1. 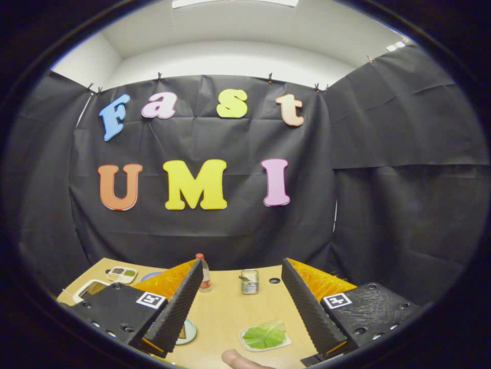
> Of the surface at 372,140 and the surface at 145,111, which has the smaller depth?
The surface at 372,140, by the look of it.
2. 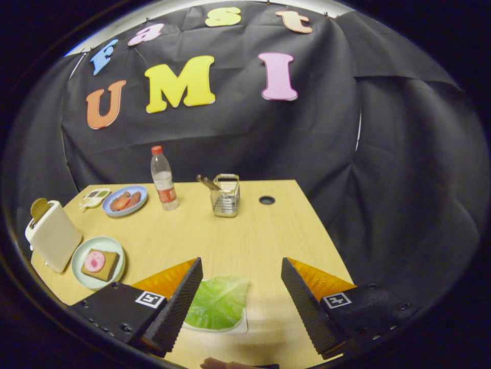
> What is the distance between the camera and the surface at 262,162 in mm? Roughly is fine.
That's 777mm.
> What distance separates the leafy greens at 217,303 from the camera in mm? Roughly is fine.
About 196mm.
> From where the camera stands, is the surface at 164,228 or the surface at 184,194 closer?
the surface at 164,228
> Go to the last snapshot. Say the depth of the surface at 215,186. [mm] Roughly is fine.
I'd say 415mm.
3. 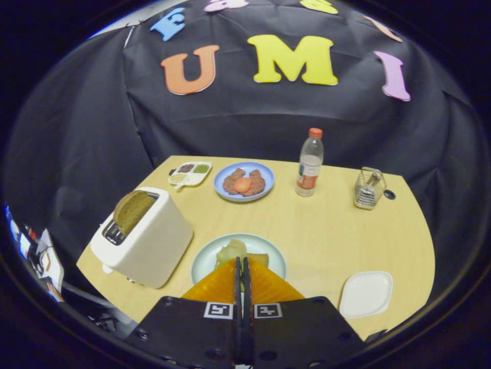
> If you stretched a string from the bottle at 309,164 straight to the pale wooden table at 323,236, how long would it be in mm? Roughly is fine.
About 214mm apart.
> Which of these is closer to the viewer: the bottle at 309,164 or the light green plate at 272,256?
Looks like the light green plate.
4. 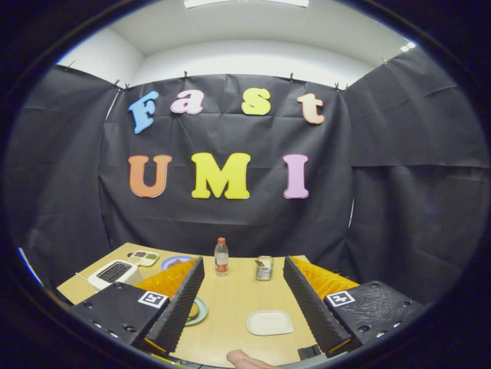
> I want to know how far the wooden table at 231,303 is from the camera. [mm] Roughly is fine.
The camera is 442mm from the wooden table at 231,303.
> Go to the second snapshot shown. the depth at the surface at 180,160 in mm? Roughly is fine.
The camera is 750mm from the surface at 180,160.
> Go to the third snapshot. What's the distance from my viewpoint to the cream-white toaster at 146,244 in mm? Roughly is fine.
Around 239mm.
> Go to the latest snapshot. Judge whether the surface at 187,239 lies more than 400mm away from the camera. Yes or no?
Yes
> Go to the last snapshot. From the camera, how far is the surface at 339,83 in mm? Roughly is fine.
I'd say 922mm.
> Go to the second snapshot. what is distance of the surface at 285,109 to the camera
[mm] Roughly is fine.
I'd estimate 655mm.
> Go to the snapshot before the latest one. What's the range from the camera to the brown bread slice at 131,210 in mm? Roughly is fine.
Its depth is about 250mm.
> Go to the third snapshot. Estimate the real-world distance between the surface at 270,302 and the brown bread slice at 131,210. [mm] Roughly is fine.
It comes to 290mm.
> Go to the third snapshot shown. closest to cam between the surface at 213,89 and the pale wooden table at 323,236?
The pale wooden table at 323,236, I think.
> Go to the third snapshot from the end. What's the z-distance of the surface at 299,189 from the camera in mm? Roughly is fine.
Looks like 579mm.
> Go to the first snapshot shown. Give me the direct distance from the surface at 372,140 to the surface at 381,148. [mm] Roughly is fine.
The distance is about 80mm.
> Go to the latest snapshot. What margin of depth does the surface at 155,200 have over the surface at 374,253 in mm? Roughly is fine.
Roughly 300mm.
